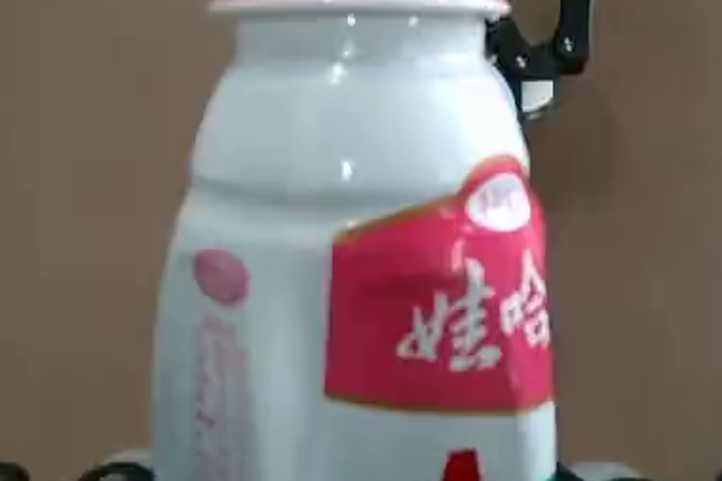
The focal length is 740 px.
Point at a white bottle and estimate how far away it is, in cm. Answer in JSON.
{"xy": [356, 428], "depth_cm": 8.4}
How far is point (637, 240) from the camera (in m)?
0.307
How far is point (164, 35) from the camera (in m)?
0.390
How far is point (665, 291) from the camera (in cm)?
29.2
